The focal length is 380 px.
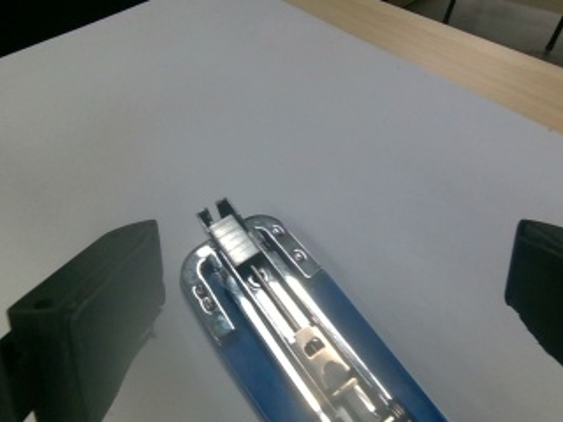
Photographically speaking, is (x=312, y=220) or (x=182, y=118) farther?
(x=182, y=118)

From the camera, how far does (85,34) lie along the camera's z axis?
1.264 ft

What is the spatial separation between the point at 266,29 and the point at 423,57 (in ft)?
0.459

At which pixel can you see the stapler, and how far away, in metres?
(298, 324), 0.138 metres

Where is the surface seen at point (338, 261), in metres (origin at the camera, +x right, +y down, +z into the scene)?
(0.028, 0.024, 0.184)

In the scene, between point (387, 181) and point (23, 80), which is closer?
point (387, 181)

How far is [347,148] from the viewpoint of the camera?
23.2 centimetres

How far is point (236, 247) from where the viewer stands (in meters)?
0.155

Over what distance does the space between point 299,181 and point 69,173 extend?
0.496ft

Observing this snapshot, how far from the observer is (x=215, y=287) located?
6.43 inches

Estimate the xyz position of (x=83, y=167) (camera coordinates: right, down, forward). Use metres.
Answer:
(-0.128, -0.028, 0.254)

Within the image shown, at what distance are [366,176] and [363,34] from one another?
0.676 ft

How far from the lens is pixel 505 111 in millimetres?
233

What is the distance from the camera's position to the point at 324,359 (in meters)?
0.126

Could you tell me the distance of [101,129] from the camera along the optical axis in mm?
279

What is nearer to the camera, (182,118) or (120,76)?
(182,118)

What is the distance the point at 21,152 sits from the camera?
0.275m

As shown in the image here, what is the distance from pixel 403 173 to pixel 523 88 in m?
0.151
